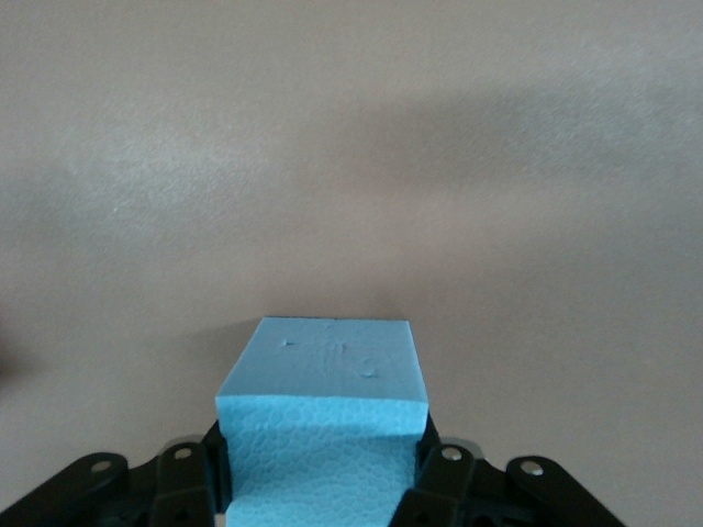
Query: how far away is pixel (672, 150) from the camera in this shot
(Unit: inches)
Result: Roughly 6.1 in
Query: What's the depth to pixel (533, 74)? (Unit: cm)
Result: Roughly 15.1 cm
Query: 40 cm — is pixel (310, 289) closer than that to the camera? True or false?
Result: True
